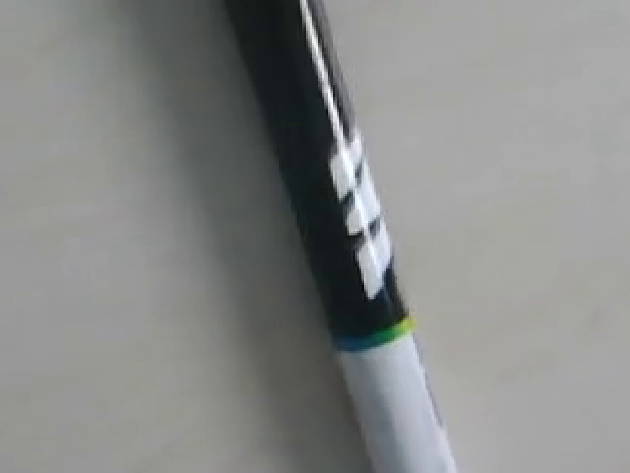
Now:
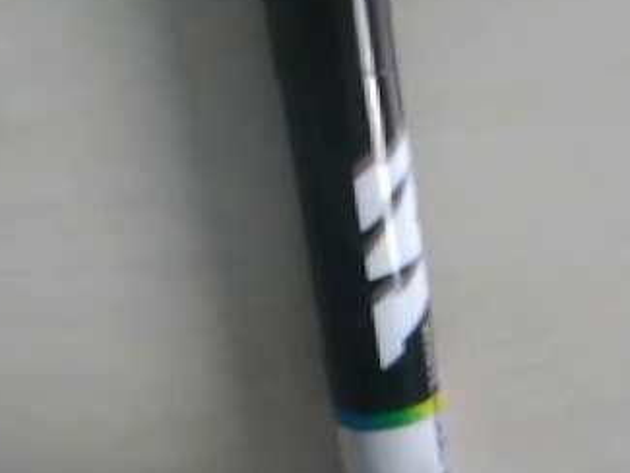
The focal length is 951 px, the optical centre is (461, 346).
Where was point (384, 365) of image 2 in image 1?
[370, 296]
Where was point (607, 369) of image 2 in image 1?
[524, 279]
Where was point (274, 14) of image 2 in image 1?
[247, 50]
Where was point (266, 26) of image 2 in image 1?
[237, 60]
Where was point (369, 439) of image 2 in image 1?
[364, 355]
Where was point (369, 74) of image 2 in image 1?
[325, 84]
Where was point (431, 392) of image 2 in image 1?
[406, 313]
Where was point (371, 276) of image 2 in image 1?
[350, 232]
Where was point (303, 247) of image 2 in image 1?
[287, 222]
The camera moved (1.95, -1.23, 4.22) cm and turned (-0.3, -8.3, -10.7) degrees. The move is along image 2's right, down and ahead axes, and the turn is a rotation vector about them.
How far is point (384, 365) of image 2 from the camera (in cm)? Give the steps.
Same point in image 1: (370, 296)
Lens distortion: small
Without the rotation = (370, 296) rotated by (0.3, 8.3, 10.7) degrees = (519, 288)
Parallax in x = 519 - 384 = 135 px
Pixels from centre = 519 - 461 = 58 px
Depth = (focal length * move right - pixels from centre * move ahead) / parallax = (951 * 1.95 - 58 * 4.22) / 135 = (1854.45 - 244.76) / 135 = 1609.69 / 135 = 11.9 cm
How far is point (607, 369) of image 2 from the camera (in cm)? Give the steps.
Same point in image 1: (524, 279)
Lens distortion: small
Without the rotation = (524, 279) rotated by (0.3, 8.3, 10.7) degrees = (676, 299)
Parallax in y = 299 - 369 = -70 px
Pixels from centre = 299 - 346 = -47 px
Depth = (focal length * move down - pixels from centre * move ahead) / parallax = (951 * (-1.23) - (-47) * 4.22) / (-70) = (-1169.73 - (-198.34)) / (-70) = -971.39 / (-70) = 13.9 cm
